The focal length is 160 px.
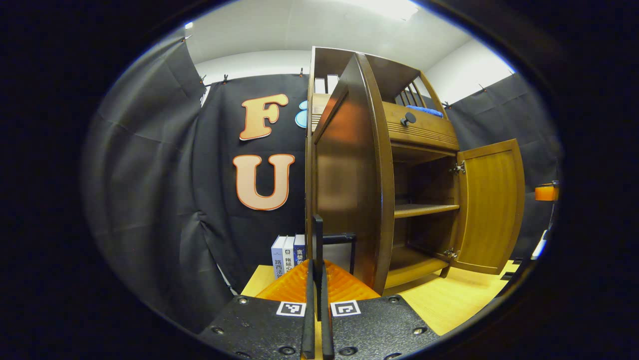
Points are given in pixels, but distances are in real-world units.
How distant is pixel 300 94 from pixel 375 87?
0.781m

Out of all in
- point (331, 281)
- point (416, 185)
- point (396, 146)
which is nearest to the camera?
point (331, 281)

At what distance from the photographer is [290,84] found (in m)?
0.776

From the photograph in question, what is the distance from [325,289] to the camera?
0.277ft

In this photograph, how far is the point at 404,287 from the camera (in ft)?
1.341

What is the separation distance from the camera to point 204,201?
668 millimetres

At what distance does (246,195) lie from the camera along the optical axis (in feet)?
2.378

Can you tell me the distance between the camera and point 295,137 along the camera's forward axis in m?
0.742

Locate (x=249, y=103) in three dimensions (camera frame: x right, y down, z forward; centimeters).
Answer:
(-38.8, -50.1, 74.0)

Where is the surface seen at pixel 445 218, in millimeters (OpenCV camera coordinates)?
(514, 165, 481)

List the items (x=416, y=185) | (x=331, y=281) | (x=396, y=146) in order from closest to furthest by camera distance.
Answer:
1. (x=331, y=281)
2. (x=396, y=146)
3. (x=416, y=185)

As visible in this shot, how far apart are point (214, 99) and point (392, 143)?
104.3cm

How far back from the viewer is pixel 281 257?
43.0cm

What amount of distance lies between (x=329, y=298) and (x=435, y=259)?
2.309 ft

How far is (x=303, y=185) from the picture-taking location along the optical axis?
0.737m

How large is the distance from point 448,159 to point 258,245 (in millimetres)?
989

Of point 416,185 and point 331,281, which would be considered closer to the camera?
point 331,281

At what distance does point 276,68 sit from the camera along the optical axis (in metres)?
0.846

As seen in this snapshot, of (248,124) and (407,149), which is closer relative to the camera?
(407,149)

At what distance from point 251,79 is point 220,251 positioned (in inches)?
47.22

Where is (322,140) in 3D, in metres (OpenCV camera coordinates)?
(0.009, -0.093, 0.307)

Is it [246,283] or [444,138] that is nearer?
[444,138]

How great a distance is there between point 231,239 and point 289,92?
98.7 centimetres
